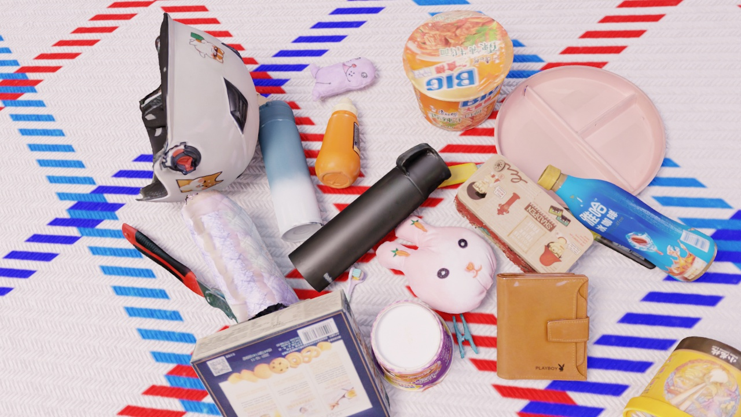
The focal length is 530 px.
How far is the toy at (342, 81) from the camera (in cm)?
85.1
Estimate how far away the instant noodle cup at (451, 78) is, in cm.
77.4
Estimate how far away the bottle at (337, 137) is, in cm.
79.9
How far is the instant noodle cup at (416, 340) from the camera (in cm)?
65.3
